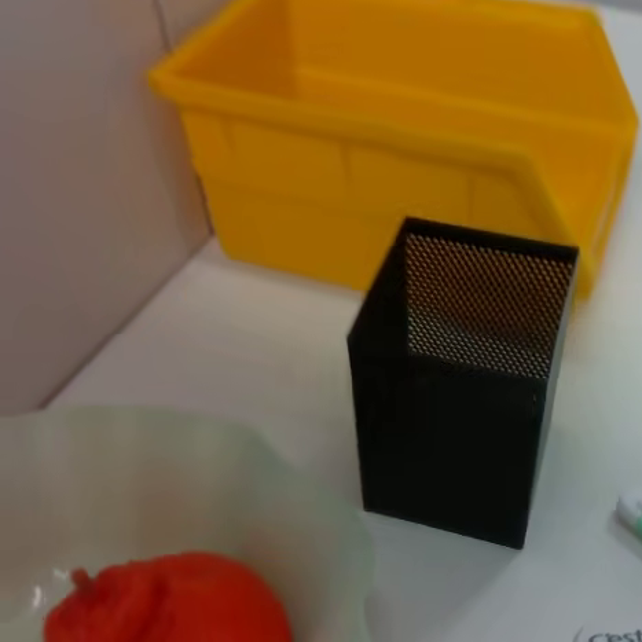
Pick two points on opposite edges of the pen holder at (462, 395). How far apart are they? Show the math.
Actual size ≈ 12.9 cm
Edges: (422, 524), (476, 230)
Size in the image = √((476 − 422)² + (524 − 230)²) = 299 px
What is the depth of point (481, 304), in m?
0.36
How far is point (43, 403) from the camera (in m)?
0.41
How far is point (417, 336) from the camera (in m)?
0.38
